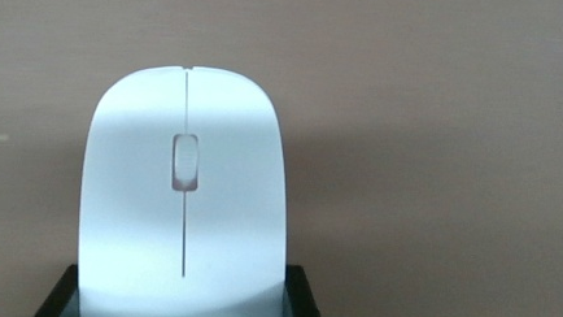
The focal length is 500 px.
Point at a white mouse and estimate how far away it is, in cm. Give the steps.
Position in the image: (183, 212)
Edges: (79, 236), (284, 236)
Span in pixels = 284 - 79 = 205 px
Real span ≈ 5.7 cm
Distance = focal length · real span / span in pixels = 500 · 5.7 / 205 = 13.9 cm
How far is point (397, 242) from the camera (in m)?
0.228
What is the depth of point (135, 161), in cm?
14.1
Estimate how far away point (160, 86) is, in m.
0.146
